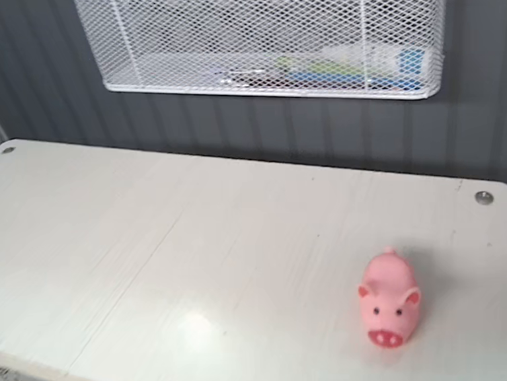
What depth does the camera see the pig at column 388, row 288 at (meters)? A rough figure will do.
Approx. 0.23 m.
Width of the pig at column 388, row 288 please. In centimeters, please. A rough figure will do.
Approx. 3 cm.
